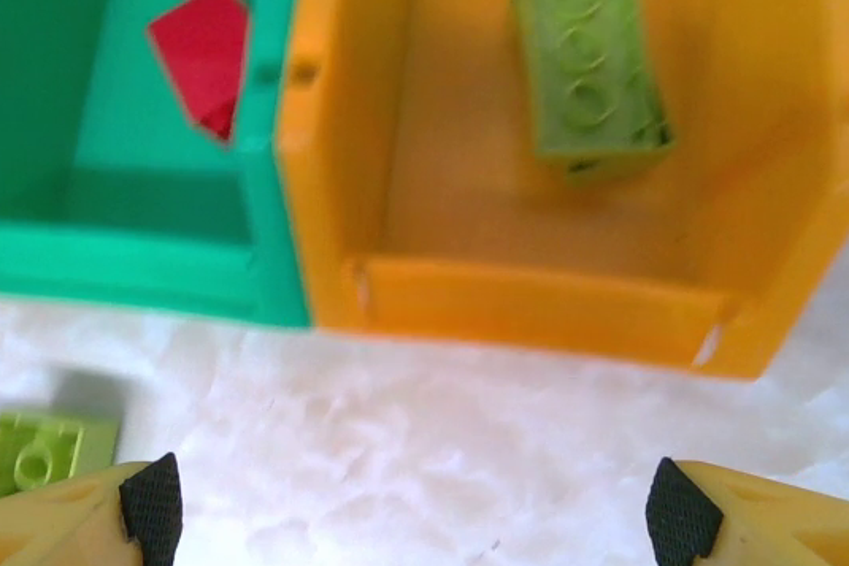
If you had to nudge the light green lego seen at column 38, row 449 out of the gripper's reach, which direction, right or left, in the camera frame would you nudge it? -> left
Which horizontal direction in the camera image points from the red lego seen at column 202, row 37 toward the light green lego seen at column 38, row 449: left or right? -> left
